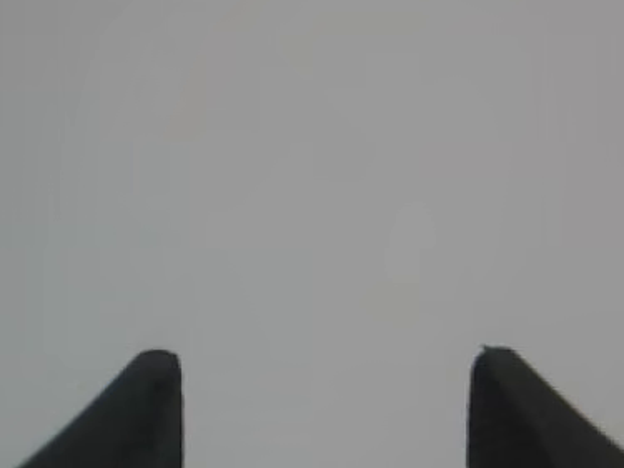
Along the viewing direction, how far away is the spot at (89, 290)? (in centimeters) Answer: Approx. 40.6 centimeters.
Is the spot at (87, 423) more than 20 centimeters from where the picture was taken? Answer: No.
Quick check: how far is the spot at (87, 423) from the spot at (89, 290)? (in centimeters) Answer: Approx. 32.1 centimeters.
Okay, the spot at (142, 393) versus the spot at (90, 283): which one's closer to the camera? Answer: The spot at (142, 393).
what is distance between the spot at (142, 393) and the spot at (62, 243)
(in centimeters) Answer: Approx. 32.2 centimeters.
